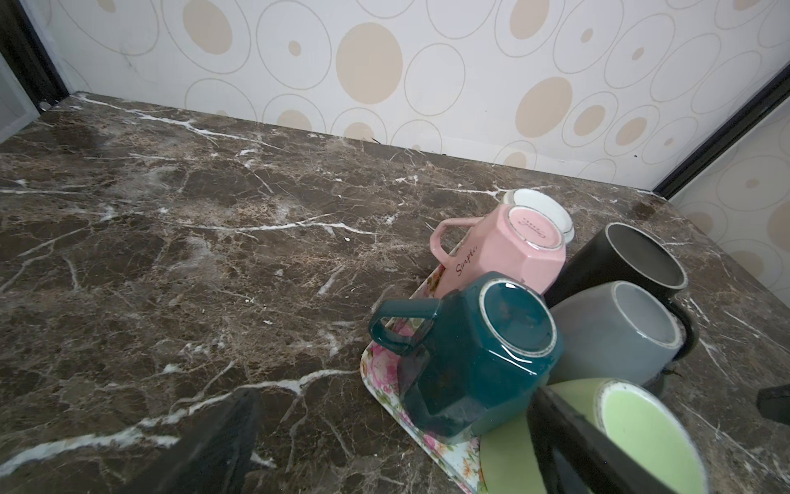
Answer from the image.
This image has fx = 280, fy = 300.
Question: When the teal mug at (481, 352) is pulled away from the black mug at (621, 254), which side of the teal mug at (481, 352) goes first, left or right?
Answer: left

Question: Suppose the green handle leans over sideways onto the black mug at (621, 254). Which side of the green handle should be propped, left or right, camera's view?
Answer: right

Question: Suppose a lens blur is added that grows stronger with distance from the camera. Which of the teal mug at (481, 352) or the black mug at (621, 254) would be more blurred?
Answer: the black mug

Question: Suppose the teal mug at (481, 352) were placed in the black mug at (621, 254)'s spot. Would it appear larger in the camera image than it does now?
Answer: no

